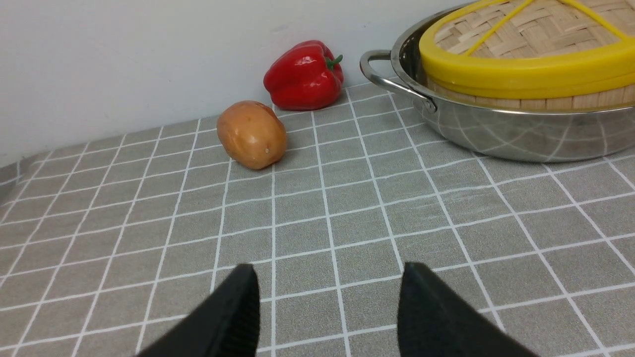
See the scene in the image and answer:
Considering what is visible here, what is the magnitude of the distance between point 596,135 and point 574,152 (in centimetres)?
2.2

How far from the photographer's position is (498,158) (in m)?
0.39

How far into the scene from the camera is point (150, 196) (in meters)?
0.43

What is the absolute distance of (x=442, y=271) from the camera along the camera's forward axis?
307 millimetres

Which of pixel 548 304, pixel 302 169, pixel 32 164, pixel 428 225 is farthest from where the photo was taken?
pixel 32 164

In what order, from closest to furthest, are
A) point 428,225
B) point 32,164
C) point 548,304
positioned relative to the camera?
point 548,304 < point 428,225 < point 32,164

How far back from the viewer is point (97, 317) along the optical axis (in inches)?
12.77

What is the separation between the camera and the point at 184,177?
0.45 m

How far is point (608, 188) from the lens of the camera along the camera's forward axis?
344 mm

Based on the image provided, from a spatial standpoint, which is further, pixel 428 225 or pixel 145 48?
pixel 145 48

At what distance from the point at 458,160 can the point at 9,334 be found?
0.38 meters

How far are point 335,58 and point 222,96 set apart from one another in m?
0.14

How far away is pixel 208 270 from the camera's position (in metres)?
0.34

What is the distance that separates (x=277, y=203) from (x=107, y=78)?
27.7cm

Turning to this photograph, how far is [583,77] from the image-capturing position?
1.013 feet

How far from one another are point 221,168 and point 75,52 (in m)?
0.22

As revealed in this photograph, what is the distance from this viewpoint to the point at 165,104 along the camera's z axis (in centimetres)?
54.2

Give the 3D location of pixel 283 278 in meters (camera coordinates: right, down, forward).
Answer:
(-0.026, 0.069, 0.324)

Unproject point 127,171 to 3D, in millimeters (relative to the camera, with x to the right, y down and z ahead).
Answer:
(-203, -14, 477)

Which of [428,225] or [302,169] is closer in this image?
[428,225]

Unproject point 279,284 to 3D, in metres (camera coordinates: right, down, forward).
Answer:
(-0.028, 0.072, 0.320)

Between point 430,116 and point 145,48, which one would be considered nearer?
point 430,116

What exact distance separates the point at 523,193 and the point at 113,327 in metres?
0.32
